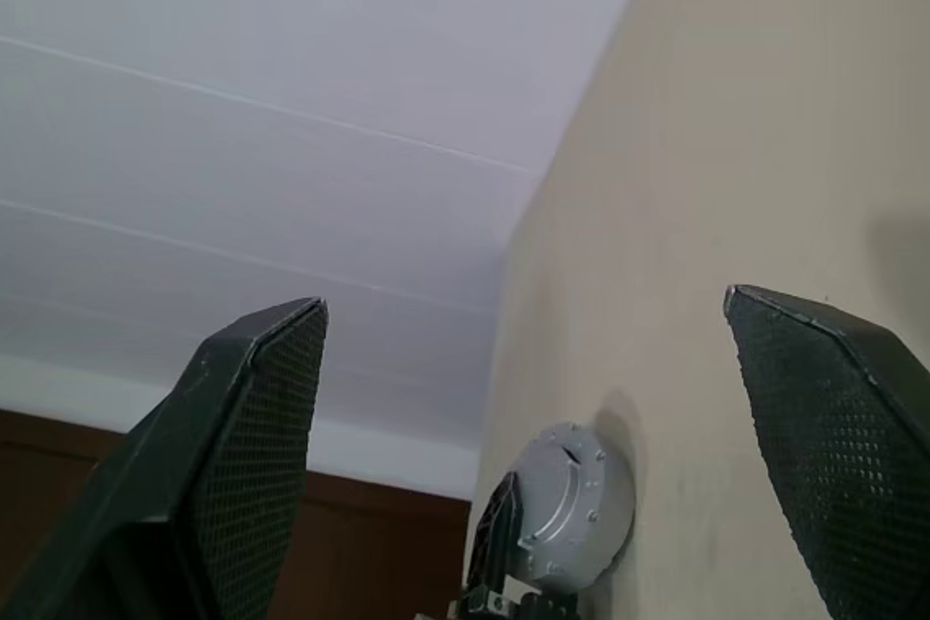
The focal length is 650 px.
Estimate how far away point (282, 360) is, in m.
0.08
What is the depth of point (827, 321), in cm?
7.8
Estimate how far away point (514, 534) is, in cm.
32.8
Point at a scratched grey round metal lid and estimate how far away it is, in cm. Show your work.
Location: (577, 481)
Endpoints: (572, 424), (572, 591)
Size in the image = 591 - 424 = 167 px
Real size ≈ 8.1 cm
Distance from the camera = focal length × real size / size in the image = 650 × 8.1 / 167 = 31.5 cm
